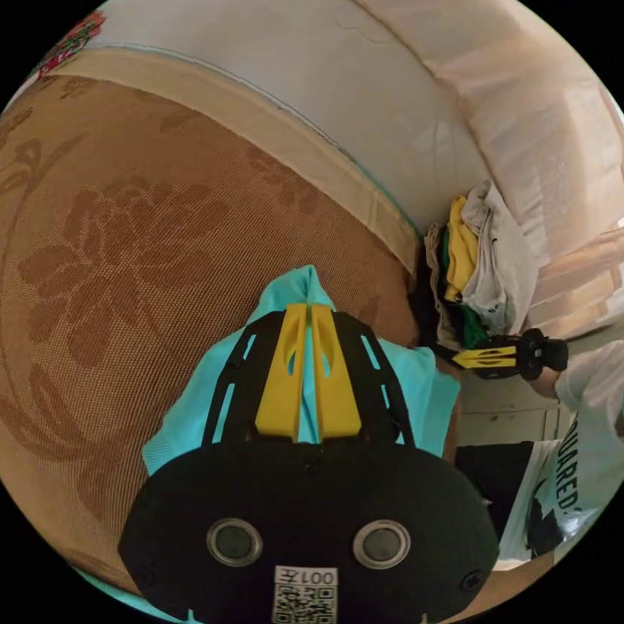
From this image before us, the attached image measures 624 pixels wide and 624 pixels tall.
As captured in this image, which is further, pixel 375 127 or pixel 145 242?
pixel 375 127

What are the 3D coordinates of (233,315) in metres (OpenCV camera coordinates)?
(-0.078, 0.004, 0.196)

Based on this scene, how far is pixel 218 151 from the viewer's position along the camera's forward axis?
19.8 centimetres

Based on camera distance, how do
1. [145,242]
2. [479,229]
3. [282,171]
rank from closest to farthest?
[145,242], [282,171], [479,229]

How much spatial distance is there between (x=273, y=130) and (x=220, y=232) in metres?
0.222

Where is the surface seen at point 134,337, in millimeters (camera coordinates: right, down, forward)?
(-153, 23, 137)

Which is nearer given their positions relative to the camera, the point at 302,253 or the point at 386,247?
the point at 302,253

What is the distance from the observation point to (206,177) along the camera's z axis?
188mm

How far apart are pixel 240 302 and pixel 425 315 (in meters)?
0.369

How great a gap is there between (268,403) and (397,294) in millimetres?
360

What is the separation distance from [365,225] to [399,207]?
0.189m

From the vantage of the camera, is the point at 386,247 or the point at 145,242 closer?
the point at 145,242

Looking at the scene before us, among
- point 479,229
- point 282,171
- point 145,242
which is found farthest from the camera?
point 479,229

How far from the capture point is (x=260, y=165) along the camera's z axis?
0.768 feet

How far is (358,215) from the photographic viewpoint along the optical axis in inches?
13.52

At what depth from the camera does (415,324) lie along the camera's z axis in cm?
39.7

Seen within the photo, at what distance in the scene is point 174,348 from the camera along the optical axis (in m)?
0.158

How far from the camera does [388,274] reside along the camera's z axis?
367 millimetres

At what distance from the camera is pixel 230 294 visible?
0.645 feet

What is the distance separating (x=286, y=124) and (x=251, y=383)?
41.5 centimetres

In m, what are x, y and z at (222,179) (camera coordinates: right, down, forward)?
(-0.107, -0.156, 0.200)

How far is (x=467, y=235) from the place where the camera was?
354mm

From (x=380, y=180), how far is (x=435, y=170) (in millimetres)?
138
